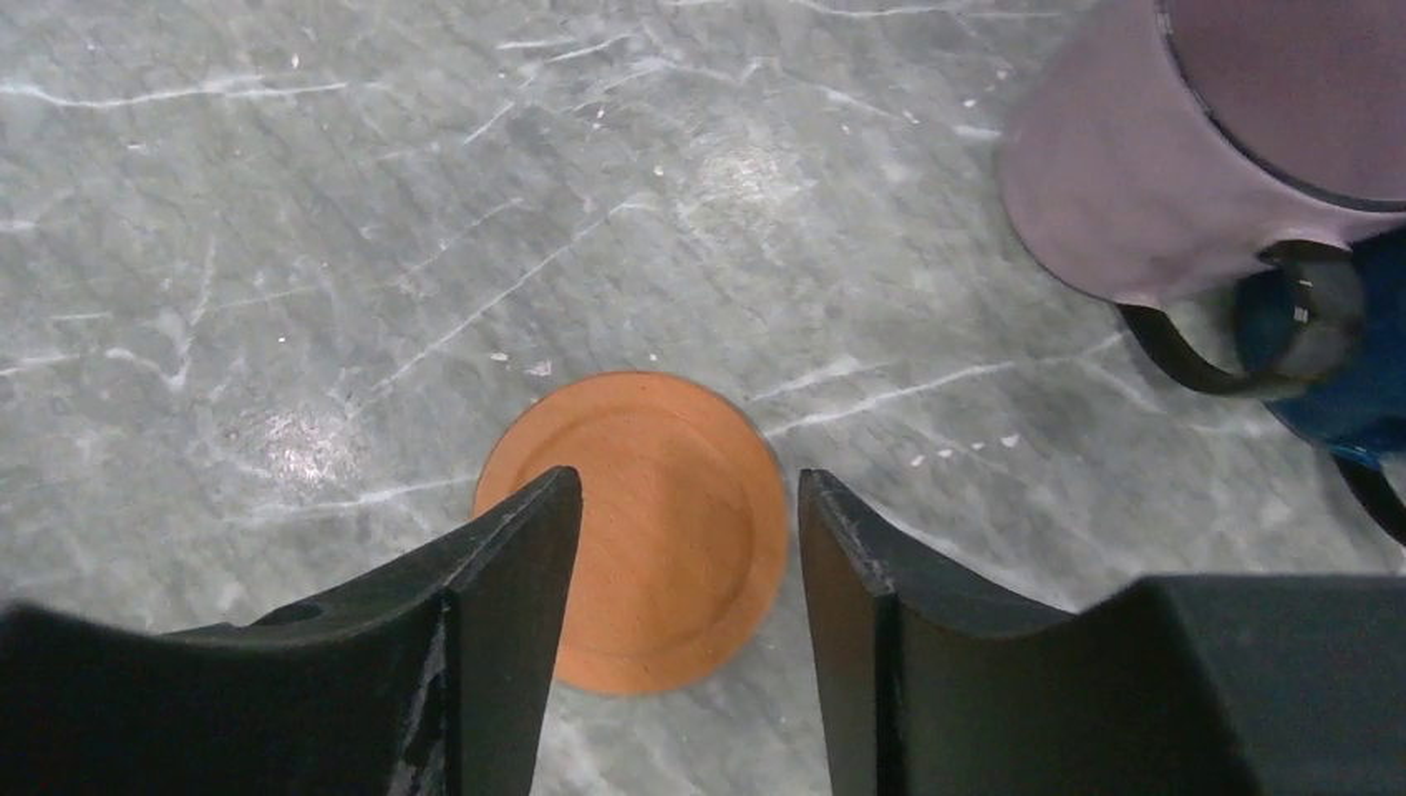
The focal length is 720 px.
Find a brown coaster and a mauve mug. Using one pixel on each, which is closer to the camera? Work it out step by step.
Brown coaster: at (680, 559), depth ≈ 20.5 cm
Mauve mug: at (1202, 165), depth ≈ 15.1 cm
Compare the depths: 15.1 < 20.5
Closer: mauve mug
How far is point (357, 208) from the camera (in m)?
0.219
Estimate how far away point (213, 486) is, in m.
0.205
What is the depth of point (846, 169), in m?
0.230
